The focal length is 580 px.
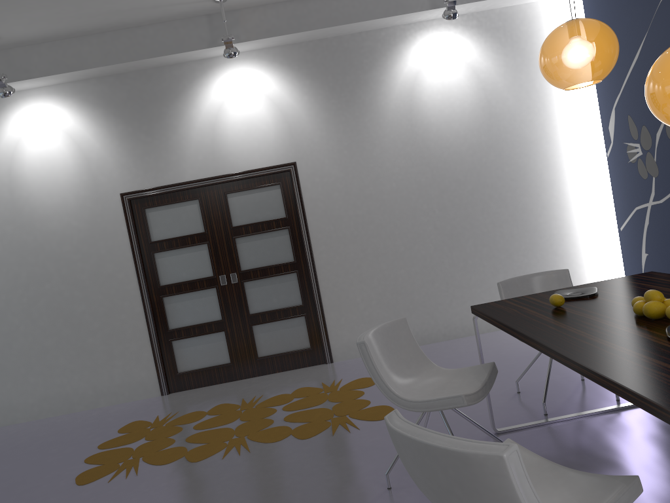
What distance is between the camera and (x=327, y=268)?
19.2ft

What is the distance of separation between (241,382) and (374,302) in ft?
5.11

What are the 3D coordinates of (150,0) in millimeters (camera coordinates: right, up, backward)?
(-1540, 2093, -4852)

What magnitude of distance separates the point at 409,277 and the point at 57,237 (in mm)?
3518

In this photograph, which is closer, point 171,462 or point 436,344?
point 171,462

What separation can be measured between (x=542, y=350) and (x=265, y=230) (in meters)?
3.80

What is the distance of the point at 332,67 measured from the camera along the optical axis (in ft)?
18.9

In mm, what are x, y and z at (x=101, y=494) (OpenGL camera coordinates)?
(-1472, -1530, -3663)

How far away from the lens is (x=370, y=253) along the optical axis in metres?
5.86

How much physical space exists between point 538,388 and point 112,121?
4544mm

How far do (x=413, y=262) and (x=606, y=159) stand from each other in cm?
223

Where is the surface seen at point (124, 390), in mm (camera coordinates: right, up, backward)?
(-2110, -1388, -5820)

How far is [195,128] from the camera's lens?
18.8 ft

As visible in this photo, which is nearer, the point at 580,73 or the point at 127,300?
the point at 580,73

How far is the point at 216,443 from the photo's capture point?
4.19 meters

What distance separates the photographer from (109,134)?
569 cm

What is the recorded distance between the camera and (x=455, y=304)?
5.92m

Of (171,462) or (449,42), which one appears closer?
(171,462)

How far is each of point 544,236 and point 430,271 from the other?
1229 millimetres

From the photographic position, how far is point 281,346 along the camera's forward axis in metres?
5.90

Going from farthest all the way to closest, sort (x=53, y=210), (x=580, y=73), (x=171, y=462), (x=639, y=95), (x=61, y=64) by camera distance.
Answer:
(x=53, y=210) → (x=61, y=64) → (x=639, y=95) → (x=171, y=462) → (x=580, y=73)

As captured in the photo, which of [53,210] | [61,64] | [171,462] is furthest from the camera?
[53,210]

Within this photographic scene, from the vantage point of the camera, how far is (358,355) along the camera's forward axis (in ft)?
19.4
